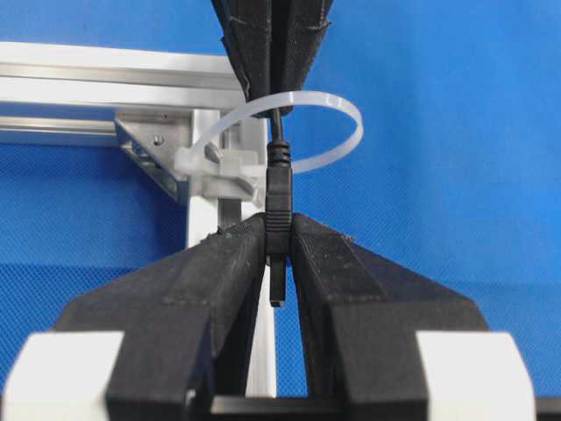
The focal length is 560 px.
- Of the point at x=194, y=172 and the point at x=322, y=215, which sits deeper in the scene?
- I think the point at x=322, y=215.
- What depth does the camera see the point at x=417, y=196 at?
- The point at x=417, y=196 sits about 23.6 centimeters away.
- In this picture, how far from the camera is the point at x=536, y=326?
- Estimated at 21.3 centimeters.
